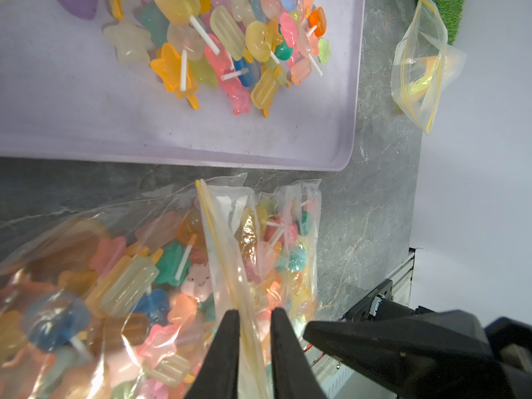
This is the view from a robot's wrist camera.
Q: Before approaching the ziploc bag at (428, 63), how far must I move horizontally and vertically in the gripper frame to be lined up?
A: 26.1 centimetres to the right, 9.7 centimetres up
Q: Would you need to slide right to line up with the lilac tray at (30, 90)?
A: Nope
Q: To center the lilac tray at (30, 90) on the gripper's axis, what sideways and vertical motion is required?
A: 9.0 centimetres to the left, 8.1 centimetres up
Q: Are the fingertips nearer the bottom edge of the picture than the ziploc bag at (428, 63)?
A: Yep
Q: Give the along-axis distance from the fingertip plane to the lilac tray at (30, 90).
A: 3.9 centimetres
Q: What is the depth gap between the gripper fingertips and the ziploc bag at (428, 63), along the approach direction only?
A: 31.4 centimetres
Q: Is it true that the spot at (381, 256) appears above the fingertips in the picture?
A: Yep
